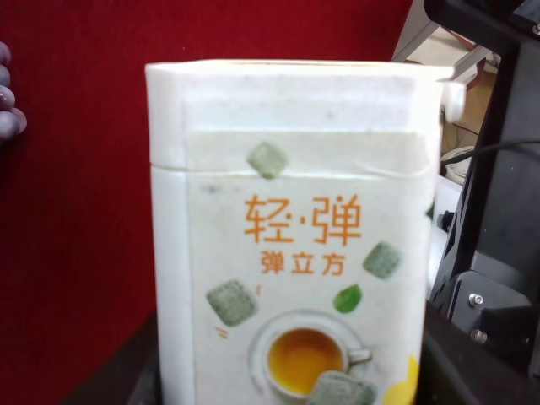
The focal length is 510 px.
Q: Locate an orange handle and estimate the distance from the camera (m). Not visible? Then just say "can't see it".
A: can't see it
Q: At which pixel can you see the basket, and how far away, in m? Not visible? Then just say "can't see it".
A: can't see it
Q: Can you see a carton? Answer yes or no.
A: yes
